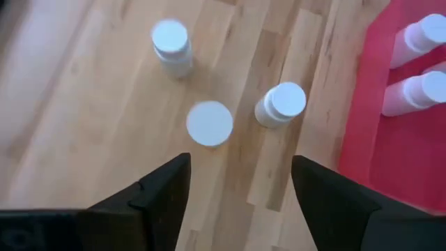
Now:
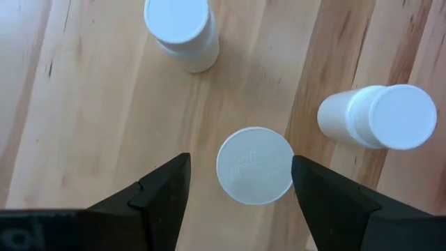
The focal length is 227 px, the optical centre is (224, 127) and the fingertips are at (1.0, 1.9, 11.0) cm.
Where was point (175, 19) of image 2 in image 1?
[169, 39]
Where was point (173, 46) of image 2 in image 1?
[165, 54]
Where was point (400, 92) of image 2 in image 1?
[286, 87]
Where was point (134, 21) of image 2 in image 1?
[137, 42]
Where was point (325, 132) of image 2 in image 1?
[259, 120]
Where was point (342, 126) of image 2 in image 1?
[264, 111]
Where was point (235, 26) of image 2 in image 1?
[204, 51]
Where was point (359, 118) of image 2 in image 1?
[270, 101]
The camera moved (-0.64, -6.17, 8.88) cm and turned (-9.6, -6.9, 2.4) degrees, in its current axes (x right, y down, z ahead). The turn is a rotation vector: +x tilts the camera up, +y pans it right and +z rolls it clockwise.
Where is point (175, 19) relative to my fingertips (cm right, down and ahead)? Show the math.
Match in image 1: (169, 39)
Lens distortion: small
Corrected for the turn = (169, 39) rotated by (9.6, 6.9, -2.4) degrees = (189, -3)
Shift in y = -3 - 19 = -22 px
Pixels from centre = -3 - 127 = -130 px
Depth = (focal length * move down - pixels from centre * move ahead) / shift = (227 * (-6.17) - (-130) * 8.88) / (-22) = (-1400.59 - (-1154.4)) / (-22) = -246.19 / (-22) = 11.2 cm
Right of the camera = (x - centre x) * depth / focal length = (175 - 224) * 11.2 / 227 = -2.4 cm
Down from the camera = (y - centre y) * depth / focal length = (19 - 127) * 11.2 / 227 = -5.3 cm
Offset = (right, down, depth) - fingertips = (-2.4, -5.3, 11.2) - (1.0, 1.9, 11.0) = (-3.4, -7.2, 0.2) cm
Between the fingers? no
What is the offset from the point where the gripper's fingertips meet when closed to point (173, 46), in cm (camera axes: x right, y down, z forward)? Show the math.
Match in image 1: (165, 54)
Lens distortion: small
Corrected for the turn = (165, 54) rotated by (9.6, 6.9, -2.4) degrees = (186, 14)
Shift in y = 14 - 46 = -32 px
Pixels from centre = 14 - 127 = -113 px
Depth = (focal length * move down - pixels from centre * move ahead) / shift = (227 * (-6.17) - (-113) * 8.88) / (-32) = (-1400.59 - (-1003.44)) / (-32) = -397.15 / (-32) = 12.4 cm
Right of the camera = (x - centre x) * depth / focal length = (173 - 224) * 12.4 / 227 = -2.8 cm
Down from the camera = (y - centre y) * depth / focal length = (46 - 127) * 12.4 / 227 = -4.4 cm
Offset = (right, down, depth) - fingertips = (-2.8, -4.4, 12.4) - (1.0, 1.9, 11.0) = (-3.8, -6.3, 1.4) cm
Between the fingers? no
